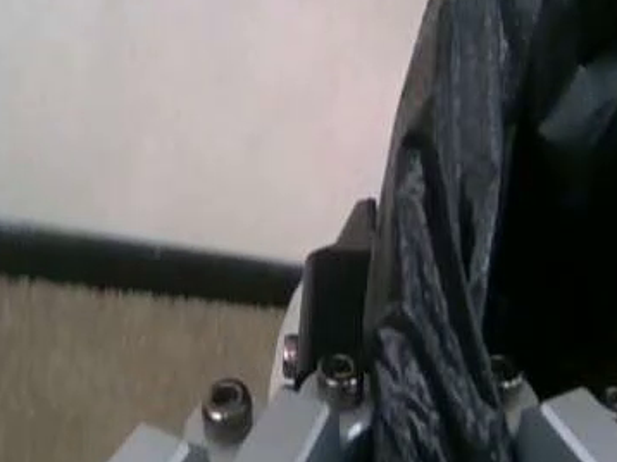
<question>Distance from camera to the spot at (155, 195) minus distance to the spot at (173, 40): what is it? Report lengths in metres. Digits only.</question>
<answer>0.086</answer>
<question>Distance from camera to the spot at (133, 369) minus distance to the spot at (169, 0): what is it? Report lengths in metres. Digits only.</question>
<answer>0.124</answer>
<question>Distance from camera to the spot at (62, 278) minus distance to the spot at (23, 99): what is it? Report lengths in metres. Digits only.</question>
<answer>0.108</answer>
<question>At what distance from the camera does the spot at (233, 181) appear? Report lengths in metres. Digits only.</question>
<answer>0.504</answer>
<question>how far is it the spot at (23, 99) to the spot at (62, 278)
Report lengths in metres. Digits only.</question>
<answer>0.151</answer>
